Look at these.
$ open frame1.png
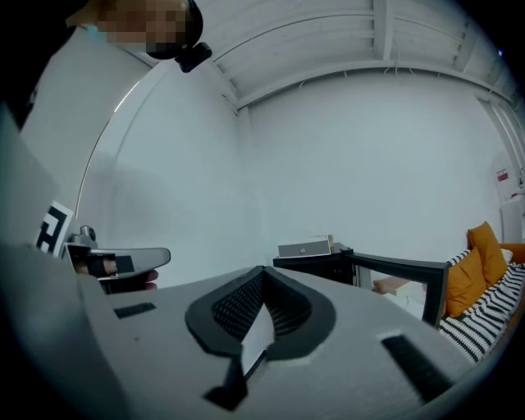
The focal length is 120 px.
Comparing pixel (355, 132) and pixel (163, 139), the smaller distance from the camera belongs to pixel (163, 139).
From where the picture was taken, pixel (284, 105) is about 43.3 inches away.
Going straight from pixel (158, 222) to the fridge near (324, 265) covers 30.2 inches.
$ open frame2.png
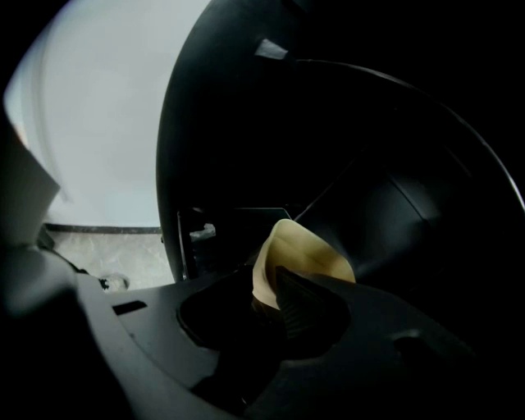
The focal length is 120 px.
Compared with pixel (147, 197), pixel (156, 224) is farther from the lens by 5.2 inches.
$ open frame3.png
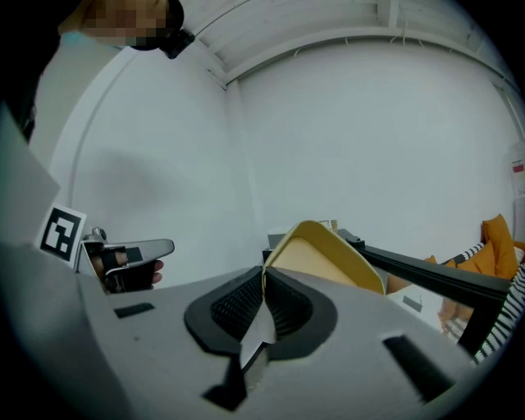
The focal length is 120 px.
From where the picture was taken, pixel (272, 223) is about 33.0 inches away.
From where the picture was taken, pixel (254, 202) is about 33.8 inches away.
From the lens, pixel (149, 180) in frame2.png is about 15.6 inches away.
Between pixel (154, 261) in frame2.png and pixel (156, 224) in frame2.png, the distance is 8.2 inches.
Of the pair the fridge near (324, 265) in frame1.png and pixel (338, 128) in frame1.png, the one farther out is pixel (338, 128) in frame1.png.
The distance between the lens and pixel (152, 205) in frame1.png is 16.6 inches.
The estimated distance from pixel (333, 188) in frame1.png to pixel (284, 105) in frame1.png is 40.9 inches.
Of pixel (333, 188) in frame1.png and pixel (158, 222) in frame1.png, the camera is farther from pixel (333, 188) in frame1.png.
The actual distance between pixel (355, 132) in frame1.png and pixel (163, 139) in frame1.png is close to 52.0 inches.
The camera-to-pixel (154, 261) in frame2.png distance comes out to 20.4 inches.
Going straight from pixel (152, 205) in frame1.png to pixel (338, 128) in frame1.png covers 53.0 inches.
